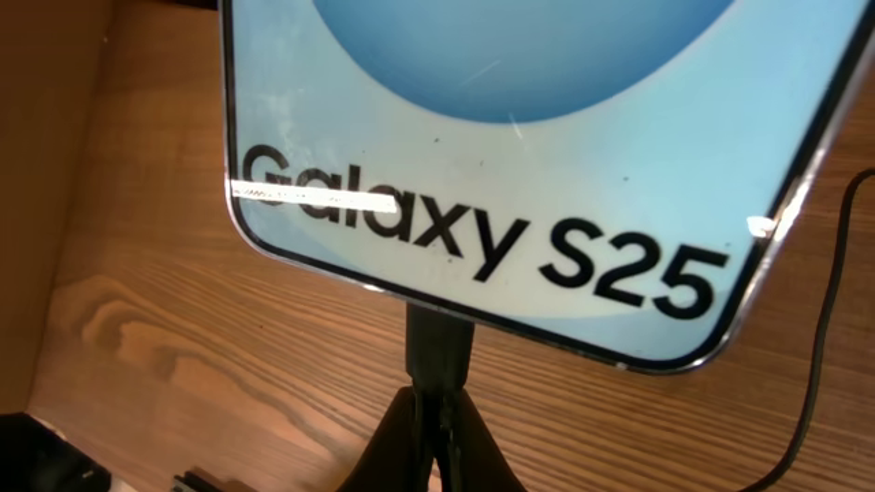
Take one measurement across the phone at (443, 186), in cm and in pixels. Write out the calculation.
Physical size: about 7.2 cm
Endpoints: (227, 186), (810, 186)
Apparent size = 810 - 227 = 583 px
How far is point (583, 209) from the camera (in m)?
0.049
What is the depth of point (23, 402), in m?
0.687
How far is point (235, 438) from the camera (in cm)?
47.7
